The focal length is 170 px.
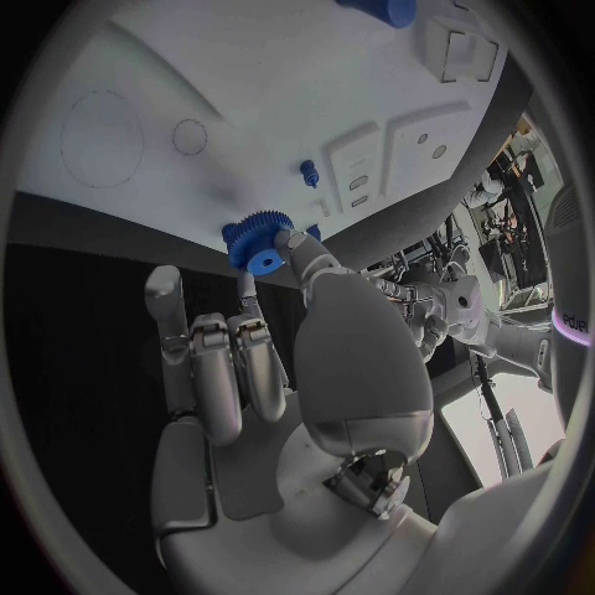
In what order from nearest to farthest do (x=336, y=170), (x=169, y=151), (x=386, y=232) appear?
(x=169, y=151)
(x=336, y=170)
(x=386, y=232)

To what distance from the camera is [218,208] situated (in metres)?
0.147

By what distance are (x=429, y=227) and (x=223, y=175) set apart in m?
0.629

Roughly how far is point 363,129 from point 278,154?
0.254ft

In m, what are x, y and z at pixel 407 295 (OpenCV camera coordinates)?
(0.215, -0.001, 0.269)

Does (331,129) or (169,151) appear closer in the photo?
(169,151)

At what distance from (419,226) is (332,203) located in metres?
0.393

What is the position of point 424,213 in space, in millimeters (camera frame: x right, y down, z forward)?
(340, -170, 329)

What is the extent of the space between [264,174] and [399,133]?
0.134 m

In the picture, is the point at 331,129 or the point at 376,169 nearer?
the point at 331,129

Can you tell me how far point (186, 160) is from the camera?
91 millimetres

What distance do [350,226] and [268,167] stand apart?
0.677ft

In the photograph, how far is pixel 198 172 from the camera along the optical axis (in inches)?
4.12

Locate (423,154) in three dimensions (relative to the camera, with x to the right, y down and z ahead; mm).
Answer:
(160, -139, 137)

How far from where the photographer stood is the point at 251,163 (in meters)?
0.117

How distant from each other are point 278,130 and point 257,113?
0.070 feet

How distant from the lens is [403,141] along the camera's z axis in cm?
12.0

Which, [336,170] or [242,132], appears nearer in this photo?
[242,132]

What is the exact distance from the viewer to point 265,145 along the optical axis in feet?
0.351

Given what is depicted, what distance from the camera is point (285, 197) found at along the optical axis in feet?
0.558

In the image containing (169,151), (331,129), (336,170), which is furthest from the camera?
(336,170)

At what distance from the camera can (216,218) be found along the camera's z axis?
0.157m

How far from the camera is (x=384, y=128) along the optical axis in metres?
0.109
